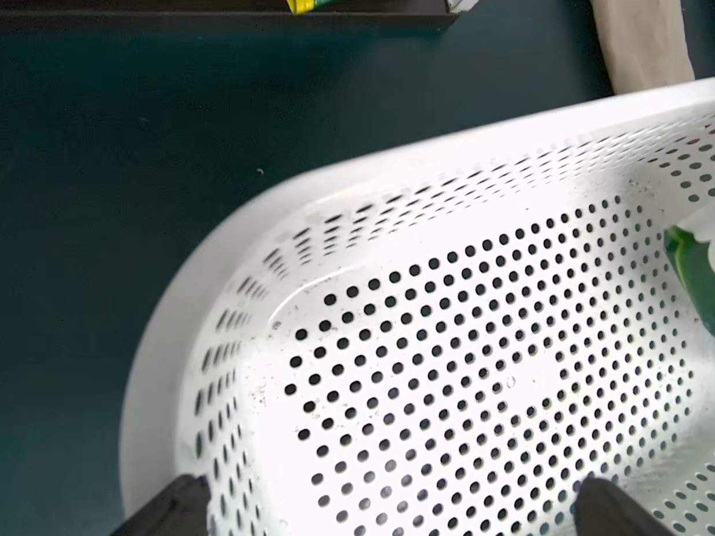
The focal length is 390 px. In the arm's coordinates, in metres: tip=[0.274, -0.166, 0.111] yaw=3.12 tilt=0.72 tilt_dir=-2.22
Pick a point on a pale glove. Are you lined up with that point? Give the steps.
Pale glove: at (637, 9)
Going straight down, the gripper lands at: (296, 415)
Offset right in the image ≈ 0.253 m
Offset up in the image ≈ 0.267 m
Image right, in the arm's axes = (cos(yaw), sin(yaw)) = (cos(3.12), sin(3.12)) = (-1.000, 0.022)
Image up, in the arm's axes = (-sin(yaw), cos(yaw)) = (-0.022, -1.000)
Move = offset right × image right + offset up × image up = 0.253 × (-1.000, 0.022) + 0.267 × (-0.022, -1.000) = (-0.259, -0.261) m
Goal = tip + move = (0.274, -0.166) + (-0.259, -0.261) = (0.015, -0.427) m
Length of the move = √((-0.259)² + (-0.261)²) = 0.368 m
Lined up (within 0.02 m)? 0.368 ≥ 0.02, so no
